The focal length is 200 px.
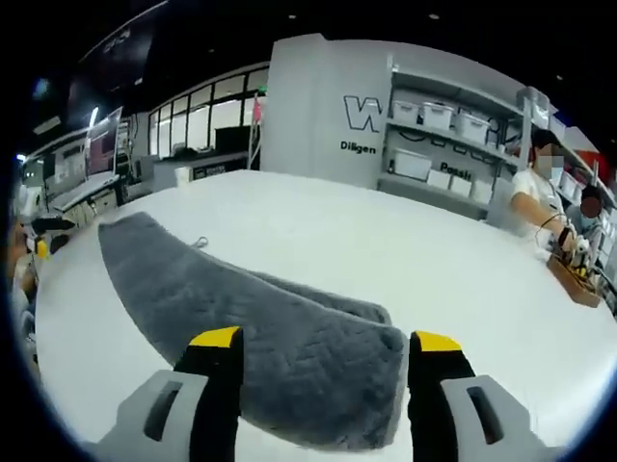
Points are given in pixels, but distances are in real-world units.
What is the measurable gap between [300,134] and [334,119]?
0.49 m

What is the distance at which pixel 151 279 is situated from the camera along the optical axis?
0.23 meters

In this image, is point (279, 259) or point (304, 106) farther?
point (304, 106)

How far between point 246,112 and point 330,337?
13.611 ft

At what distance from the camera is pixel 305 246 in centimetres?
38.8

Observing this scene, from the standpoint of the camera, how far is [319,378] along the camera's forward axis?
0.16 metres

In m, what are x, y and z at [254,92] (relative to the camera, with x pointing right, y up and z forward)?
(-1.206, 2.752, 2.956)

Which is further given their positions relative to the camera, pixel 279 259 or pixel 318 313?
pixel 279 259

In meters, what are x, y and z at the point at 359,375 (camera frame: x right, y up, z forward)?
(0.038, -0.127, 0.157)

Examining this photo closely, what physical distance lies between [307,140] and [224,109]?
2434 millimetres

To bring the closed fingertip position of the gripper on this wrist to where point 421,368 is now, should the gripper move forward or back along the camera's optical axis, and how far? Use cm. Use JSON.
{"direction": "back", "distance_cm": 6.1}

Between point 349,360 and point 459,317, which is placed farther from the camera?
point 459,317

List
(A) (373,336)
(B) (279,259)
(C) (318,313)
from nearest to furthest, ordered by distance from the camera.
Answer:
(A) (373,336) → (C) (318,313) → (B) (279,259)

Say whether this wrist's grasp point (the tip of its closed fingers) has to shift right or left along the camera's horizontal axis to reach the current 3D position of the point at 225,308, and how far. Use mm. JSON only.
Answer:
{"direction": "left", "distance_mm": 125}

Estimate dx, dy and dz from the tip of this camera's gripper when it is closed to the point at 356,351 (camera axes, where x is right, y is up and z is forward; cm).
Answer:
(2.8, -6.1, 5.9)

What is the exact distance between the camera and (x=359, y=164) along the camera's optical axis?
2.45 metres

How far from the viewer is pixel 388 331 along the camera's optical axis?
0.20 m

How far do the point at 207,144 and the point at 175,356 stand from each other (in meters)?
4.88

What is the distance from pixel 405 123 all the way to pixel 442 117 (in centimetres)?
37.0

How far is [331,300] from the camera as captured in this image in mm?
261

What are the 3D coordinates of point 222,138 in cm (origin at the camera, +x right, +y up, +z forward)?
(-184.2, 194.8, 324.9)

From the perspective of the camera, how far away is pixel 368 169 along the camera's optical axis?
2426 millimetres

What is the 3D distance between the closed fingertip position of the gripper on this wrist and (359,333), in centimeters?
10.3

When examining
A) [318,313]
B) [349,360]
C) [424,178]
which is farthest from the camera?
[424,178]

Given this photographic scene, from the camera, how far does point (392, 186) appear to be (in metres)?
2.30

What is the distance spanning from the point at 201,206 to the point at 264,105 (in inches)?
101.70

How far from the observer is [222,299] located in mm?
233
